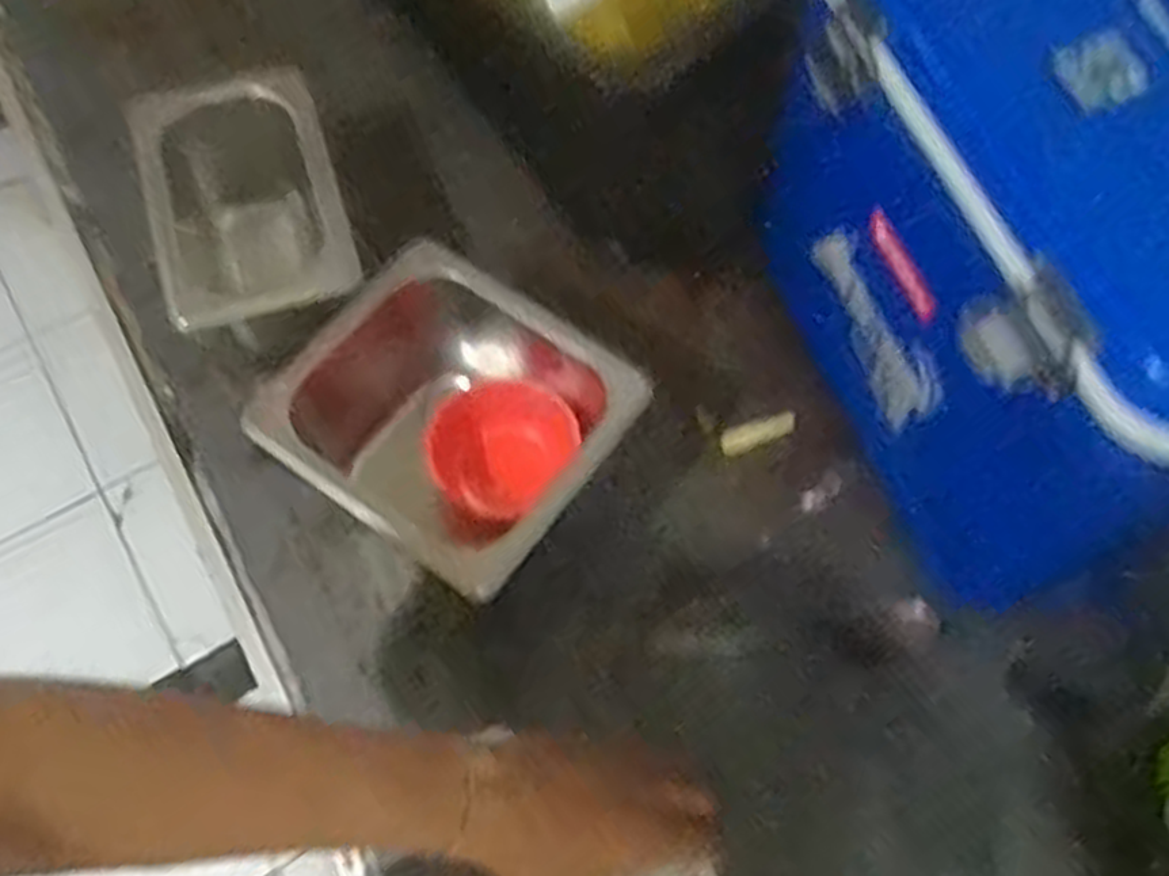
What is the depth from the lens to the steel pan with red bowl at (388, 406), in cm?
63.3
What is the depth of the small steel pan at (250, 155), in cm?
67.8
